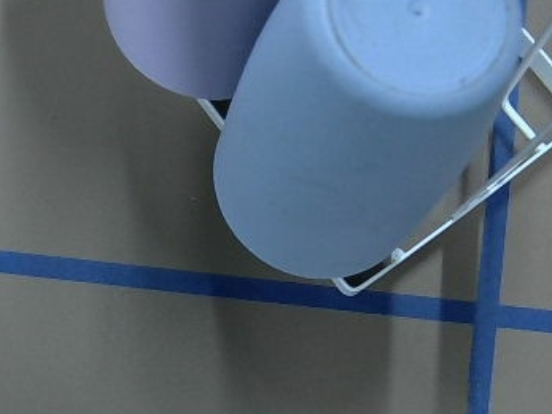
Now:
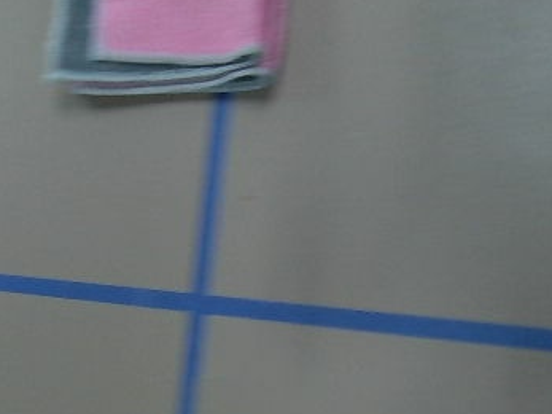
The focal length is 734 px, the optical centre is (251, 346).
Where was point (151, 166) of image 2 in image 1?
out of view
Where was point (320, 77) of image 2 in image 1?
out of view
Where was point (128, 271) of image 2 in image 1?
out of view
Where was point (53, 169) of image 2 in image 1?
out of view
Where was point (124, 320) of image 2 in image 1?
out of view
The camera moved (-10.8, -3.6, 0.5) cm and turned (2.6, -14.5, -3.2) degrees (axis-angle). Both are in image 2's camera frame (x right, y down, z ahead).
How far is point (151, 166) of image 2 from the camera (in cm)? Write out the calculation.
Match in image 1: out of view, so can't triangulate
Estimated depth ≈ 38.9 cm
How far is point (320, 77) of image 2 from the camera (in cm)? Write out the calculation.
Match in image 1: out of view, so can't triangulate
Estimated depth ≈ 37.1 cm
